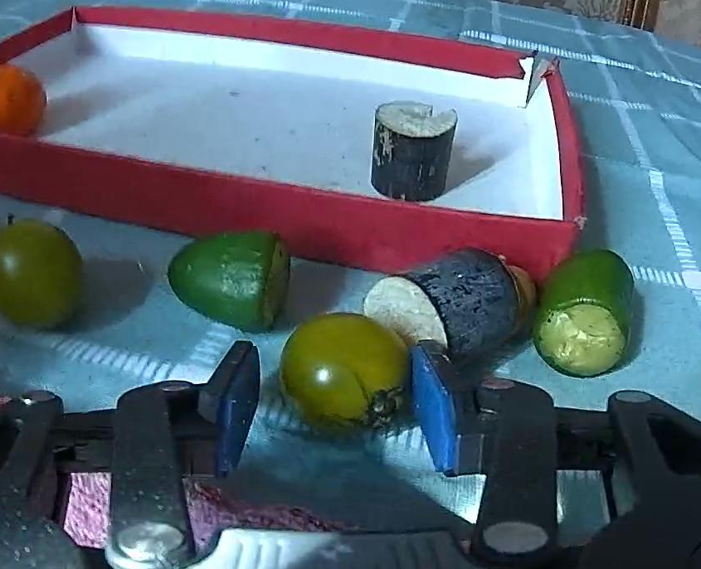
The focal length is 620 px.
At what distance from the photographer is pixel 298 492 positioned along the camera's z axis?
15.4 cm

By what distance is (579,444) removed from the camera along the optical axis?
0.295 ft

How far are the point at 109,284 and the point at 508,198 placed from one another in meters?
0.173

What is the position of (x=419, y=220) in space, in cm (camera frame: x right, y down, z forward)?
(2.3, -2.1, 20.3)

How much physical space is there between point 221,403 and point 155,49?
33.9cm

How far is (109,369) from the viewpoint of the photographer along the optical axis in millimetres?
175

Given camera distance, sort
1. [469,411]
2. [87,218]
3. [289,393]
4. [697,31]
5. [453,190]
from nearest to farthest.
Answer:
[469,411] < [289,393] < [87,218] < [453,190] < [697,31]

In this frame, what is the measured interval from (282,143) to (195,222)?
0.088 metres

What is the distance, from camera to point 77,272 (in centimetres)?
18.2

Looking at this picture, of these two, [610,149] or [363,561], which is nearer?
[363,561]

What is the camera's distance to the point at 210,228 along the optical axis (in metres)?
0.225

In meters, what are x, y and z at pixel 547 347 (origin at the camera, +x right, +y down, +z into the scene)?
(0.062, 0.021, 0.190)

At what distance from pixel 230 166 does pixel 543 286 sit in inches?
5.87

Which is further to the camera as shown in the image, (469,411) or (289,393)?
(289,393)

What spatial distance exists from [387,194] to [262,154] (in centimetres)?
6.5

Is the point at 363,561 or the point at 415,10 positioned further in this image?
the point at 415,10

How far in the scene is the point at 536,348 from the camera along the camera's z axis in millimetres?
195

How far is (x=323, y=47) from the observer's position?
0.358 m

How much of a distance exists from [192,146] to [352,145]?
3.09 inches

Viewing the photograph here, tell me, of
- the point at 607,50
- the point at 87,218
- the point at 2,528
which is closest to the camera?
the point at 2,528

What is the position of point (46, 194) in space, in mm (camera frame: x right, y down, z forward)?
(-126, -35, 235)

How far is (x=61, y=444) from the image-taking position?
82 millimetres

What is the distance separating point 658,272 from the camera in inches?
9.57
